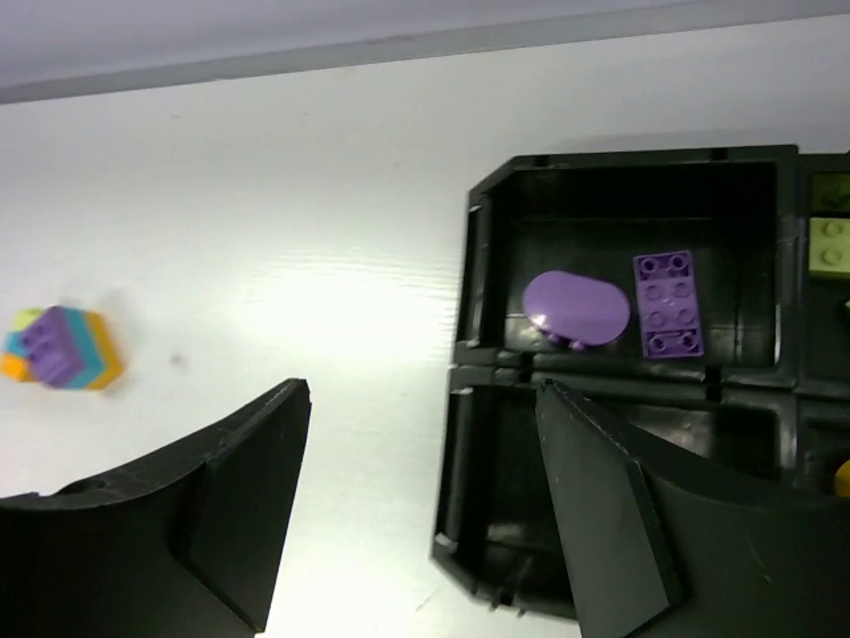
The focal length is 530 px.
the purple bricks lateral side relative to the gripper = right
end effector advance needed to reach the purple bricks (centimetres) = 12
